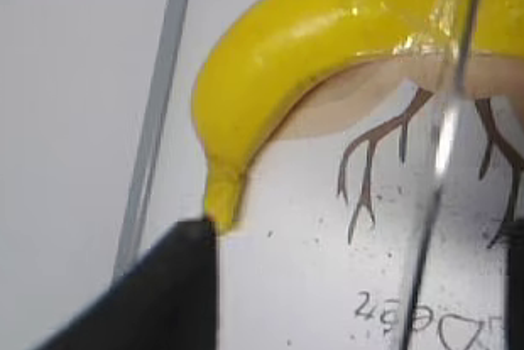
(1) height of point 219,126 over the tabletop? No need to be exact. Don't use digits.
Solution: three centimetres
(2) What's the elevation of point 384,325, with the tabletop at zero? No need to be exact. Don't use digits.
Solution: zero centimetres
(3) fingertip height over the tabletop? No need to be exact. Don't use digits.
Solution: sixteen centimetres
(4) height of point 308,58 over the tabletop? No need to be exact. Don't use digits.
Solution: three centimetres
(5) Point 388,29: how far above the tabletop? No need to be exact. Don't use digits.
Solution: three centimetres
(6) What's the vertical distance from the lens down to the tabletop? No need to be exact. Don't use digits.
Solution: twenty-eight centimetres
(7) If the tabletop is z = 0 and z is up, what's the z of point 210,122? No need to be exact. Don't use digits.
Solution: three centimetres
